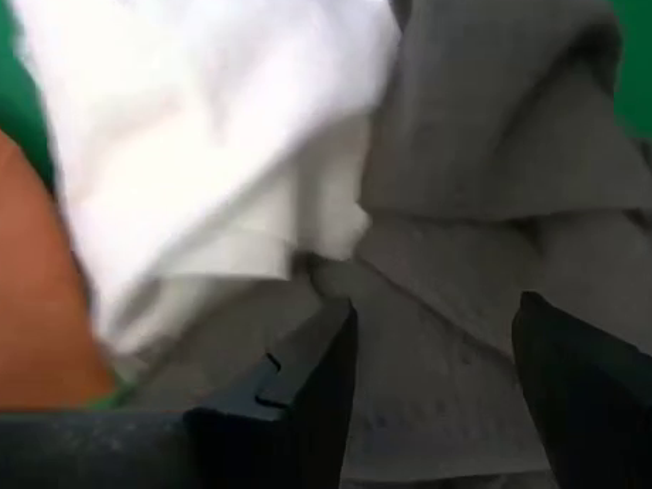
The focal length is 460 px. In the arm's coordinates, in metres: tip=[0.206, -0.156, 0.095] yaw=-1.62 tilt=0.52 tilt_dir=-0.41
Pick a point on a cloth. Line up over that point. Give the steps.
Cloth: pixel (209, 77)
Spot straight below the gripper: (395, 313)
Gap right in the picture ≈ -0.056 m
Gap up in the picture ≈ 0.061 m
Picture right, in the arm's axes = (cos(yaw), sin(yaw)) = (cos(-1.62), sin(-1.62)) = (-0.049, -0.999)
Picture up, in the arm's axes = (-sin(yaw), cos(yaw)) = (0.999, -0.049)
Move = gap right · picture right + gap up · picture up = -0.056 · (-0.049, -0.999) + 0.061 · (0.999, -0.049) = (0.064, 0.053) m
Goal = tip + move = (0.206, -0.156) + (0.064, 0.053) = (0.270, -0.103) m
Length of the move = √(0.064² + 0.053²) = 0.083 m
Lined up already (within 0.02 m)? 0.083 ≥ 0.02, so no
